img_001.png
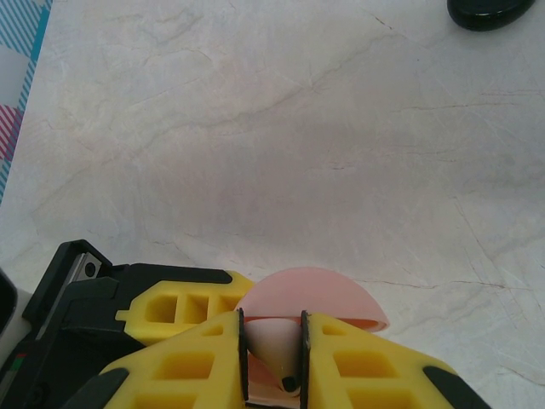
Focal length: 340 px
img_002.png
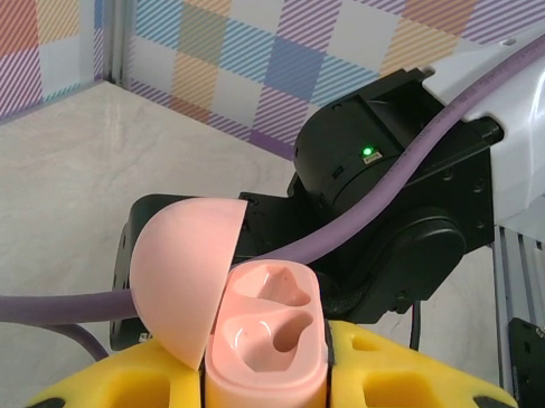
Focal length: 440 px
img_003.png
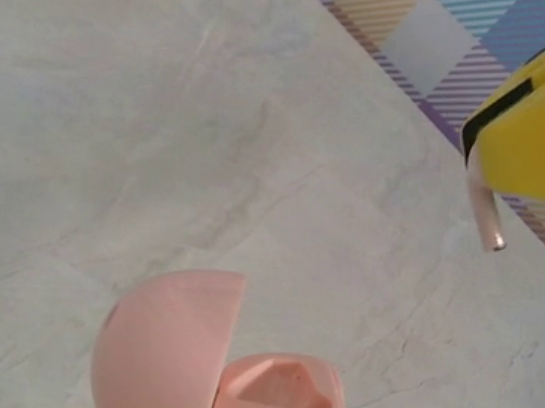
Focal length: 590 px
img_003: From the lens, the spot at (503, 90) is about 16cm away.
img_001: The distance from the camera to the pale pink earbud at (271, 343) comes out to 9cm.
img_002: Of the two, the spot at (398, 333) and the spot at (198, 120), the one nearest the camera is the spot at (398, 333).
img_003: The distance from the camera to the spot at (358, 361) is 35cm.
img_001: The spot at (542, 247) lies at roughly 19cm from the camera.
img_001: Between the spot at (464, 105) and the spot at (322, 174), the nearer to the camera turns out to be the spot at (464, 105).
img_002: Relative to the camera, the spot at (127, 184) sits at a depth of 57cm.
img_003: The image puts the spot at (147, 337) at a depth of 7cm.
